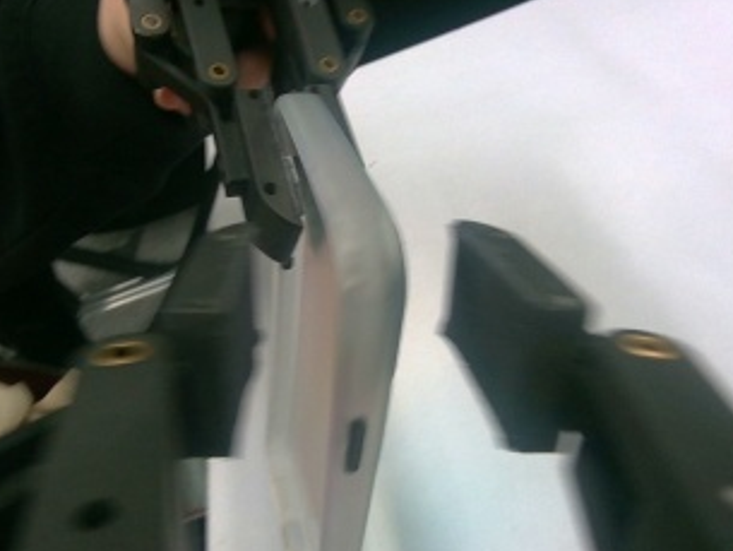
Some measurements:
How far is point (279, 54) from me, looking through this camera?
Roughly 16.9 centimetres from the viewpoint.

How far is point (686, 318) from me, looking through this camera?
Maybe 24.9 centimetres.

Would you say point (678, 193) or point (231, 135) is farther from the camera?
Point (678, 193) is further away.

